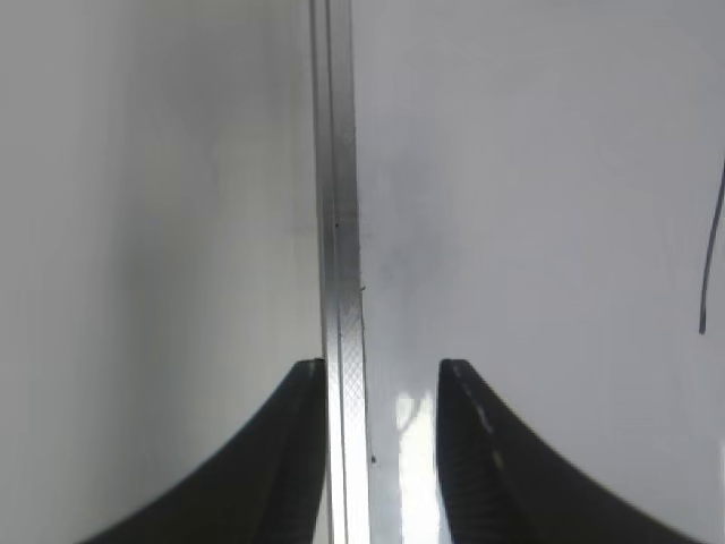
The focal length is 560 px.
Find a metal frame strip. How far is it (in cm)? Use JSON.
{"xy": [343, 345], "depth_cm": 25.8}
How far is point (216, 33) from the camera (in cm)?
26.3
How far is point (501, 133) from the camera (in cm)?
26.6
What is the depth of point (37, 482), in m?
0.25
